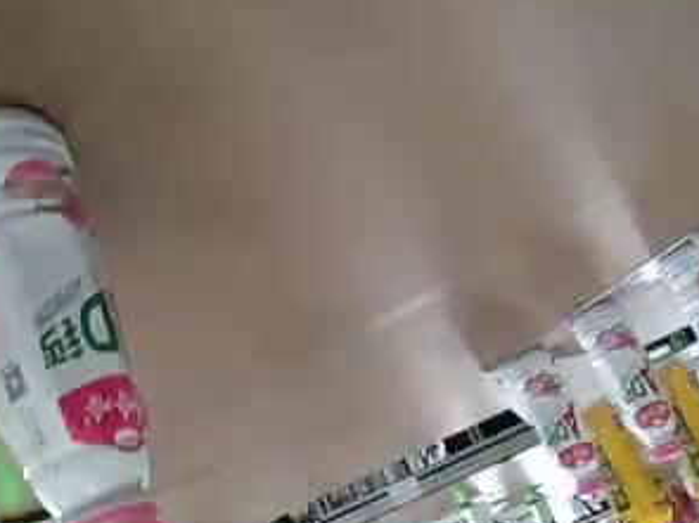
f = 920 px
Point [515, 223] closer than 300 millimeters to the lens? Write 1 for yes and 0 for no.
0
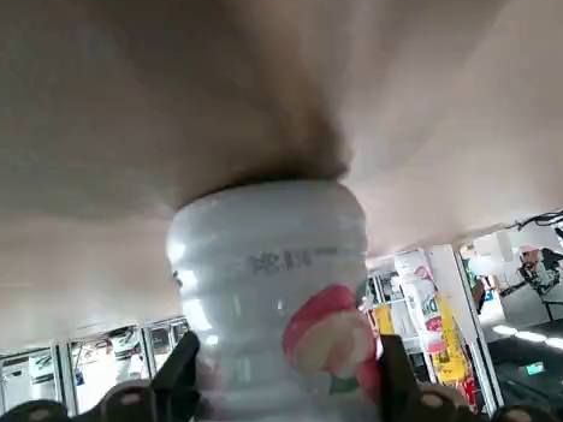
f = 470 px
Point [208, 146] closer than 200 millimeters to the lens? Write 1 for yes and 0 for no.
1
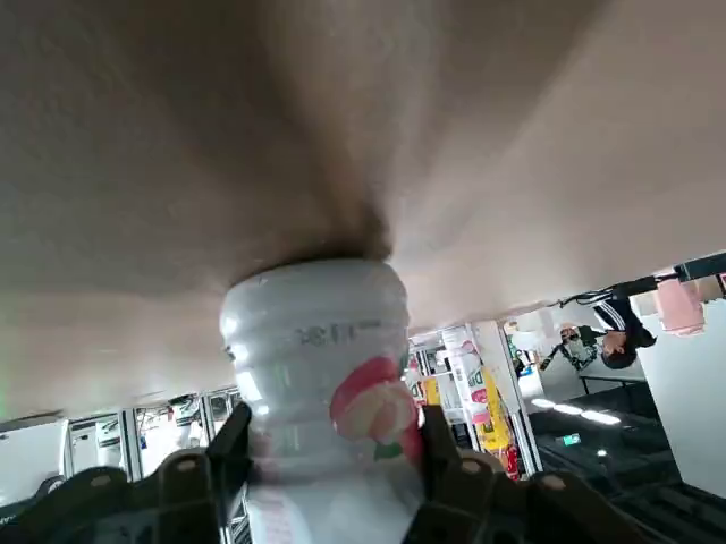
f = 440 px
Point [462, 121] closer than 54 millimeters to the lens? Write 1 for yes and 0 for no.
0
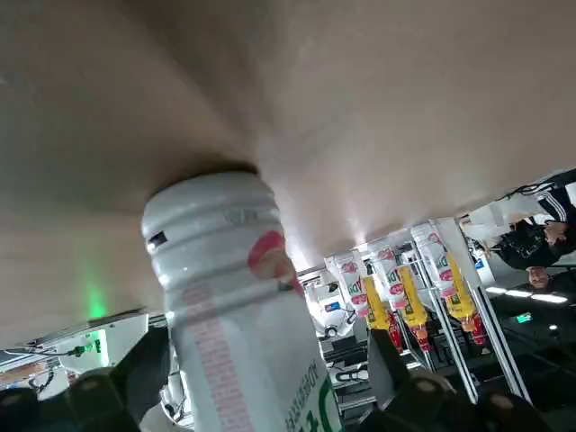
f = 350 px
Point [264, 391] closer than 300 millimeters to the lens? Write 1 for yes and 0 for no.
1
